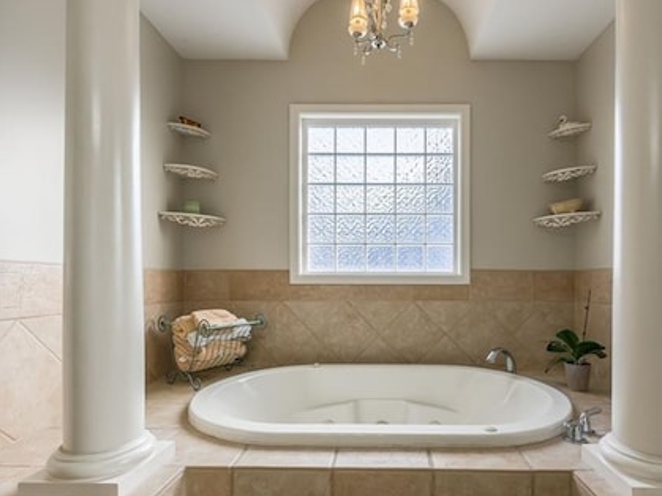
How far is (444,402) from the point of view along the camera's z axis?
90.3 inches

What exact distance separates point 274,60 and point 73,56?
5.31 feet

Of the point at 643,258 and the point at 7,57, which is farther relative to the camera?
the point at 7,57

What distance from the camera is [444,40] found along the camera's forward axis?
8.64ft

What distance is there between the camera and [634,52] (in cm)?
114

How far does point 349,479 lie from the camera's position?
1.29m

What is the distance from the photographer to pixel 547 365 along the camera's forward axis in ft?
7.86

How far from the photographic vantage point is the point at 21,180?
5.35 ft

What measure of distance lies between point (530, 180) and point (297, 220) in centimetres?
144

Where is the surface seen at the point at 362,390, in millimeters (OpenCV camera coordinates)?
(188, 805, 2377)

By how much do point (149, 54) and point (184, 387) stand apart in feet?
5.76

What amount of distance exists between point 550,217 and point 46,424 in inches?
97.9

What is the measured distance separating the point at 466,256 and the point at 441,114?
2.91 feet

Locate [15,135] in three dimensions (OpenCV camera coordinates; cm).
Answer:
(-105, -38, 161)

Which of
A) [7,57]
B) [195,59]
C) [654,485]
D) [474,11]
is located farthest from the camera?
[195,59]

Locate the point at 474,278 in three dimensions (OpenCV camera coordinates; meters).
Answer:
(0.88, 0.19, 2.54)

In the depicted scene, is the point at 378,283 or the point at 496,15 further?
the point at 378,283

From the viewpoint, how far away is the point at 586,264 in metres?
2.31

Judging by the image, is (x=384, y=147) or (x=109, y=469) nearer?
(x=109, y=469)

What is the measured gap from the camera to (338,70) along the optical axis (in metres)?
2.70

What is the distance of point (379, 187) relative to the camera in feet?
9.12

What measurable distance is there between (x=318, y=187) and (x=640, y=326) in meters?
2.03

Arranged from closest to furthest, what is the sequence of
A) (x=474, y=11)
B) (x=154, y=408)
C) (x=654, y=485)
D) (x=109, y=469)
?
(x=654, y=485) < (x=109, y=469) < (x=154, y=408) < (x=474, y=11)
